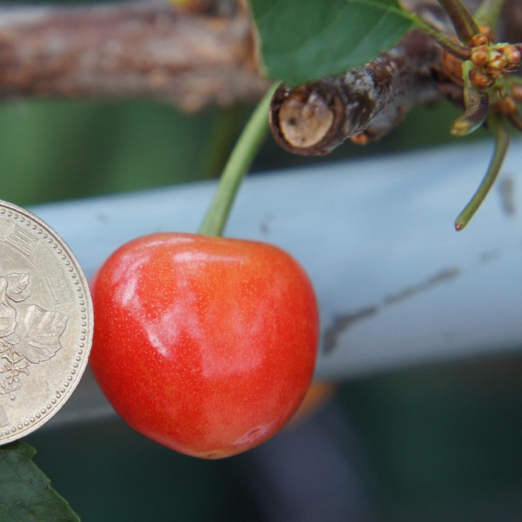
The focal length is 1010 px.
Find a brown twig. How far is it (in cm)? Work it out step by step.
Location: (356, 99)
Edges: (274, 136), (439, 59)
Size in pixels = √((439 − 274)² + (136 − 59)²) = 182 px
Physical size ≈ 1.8 cm
Distance = focal length × physical size / size in pixels = 1010 × 1.8 / 182 = 10.0 cm
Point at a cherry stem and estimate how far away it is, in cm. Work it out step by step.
Location: (237, 166)
Edges: (207, 234), (274, 85)
Size in pixels = √((274 − 207)² + (234 − 85)²) = 163 px
Physical size ≈ 1.9 cm
Distance = focal length × physical size / size in pixels = 1010 × 1.9 / 163 = 11.8 cm
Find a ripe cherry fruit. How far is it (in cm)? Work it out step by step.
Location: (204, 340)
Edges: (93, 280), (303, 394)
Size in pixels = √((303 − 93)² + (394 − 280)²) = 239 px
Physical size ≈ 2.5 cm
Distance = focal length × physical size / size in pixels = 1010 × 2.5 / 239 = 10.6 cm
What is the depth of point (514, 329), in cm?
13.0
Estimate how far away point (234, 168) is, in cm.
11.7
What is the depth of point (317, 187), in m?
0.129
